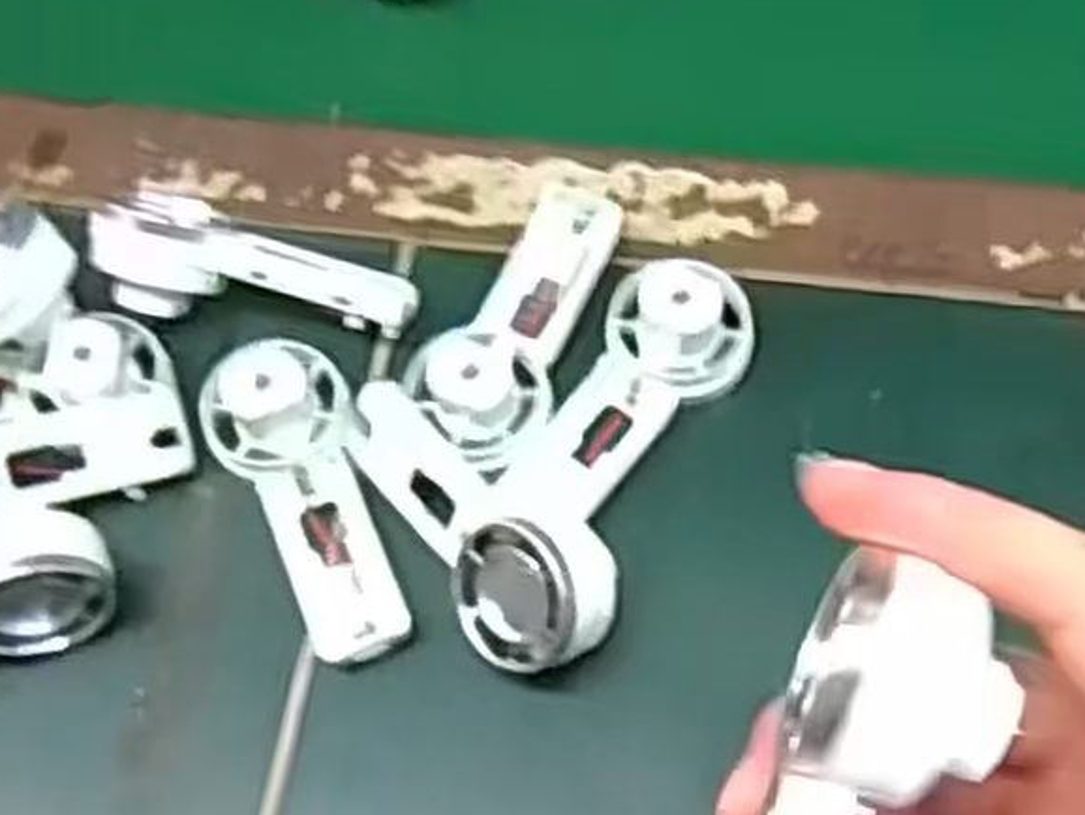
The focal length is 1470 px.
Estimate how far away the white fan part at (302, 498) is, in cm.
39.4
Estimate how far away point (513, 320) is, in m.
0.401
